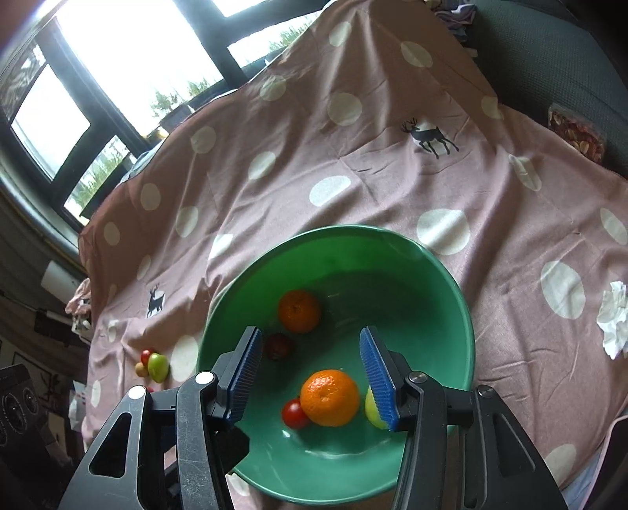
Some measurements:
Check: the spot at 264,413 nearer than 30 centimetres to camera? Yep.
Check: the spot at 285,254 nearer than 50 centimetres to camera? Yep.
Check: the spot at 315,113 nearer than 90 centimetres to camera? Yep.
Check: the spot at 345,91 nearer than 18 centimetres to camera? Nope.
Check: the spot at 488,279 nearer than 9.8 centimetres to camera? Nope.
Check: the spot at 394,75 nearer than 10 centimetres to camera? Nope.
